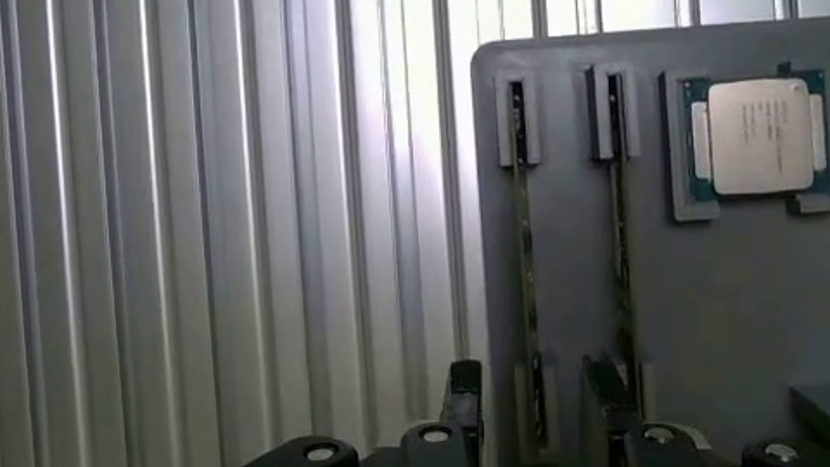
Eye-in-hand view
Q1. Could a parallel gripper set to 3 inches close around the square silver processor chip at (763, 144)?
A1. Yep

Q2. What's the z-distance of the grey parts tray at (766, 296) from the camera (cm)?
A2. 26.5 centimeters

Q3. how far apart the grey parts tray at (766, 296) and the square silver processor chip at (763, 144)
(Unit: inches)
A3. 2.4 inches

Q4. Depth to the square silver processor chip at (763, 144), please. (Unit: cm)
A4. 25.2 centimeters

